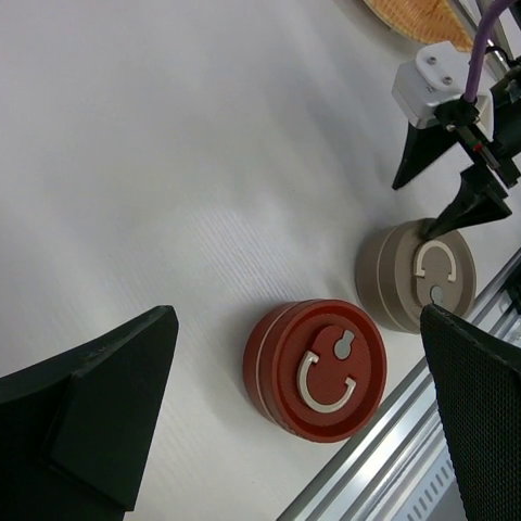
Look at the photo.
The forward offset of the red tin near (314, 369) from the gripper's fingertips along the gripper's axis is 7.1 centimeters.
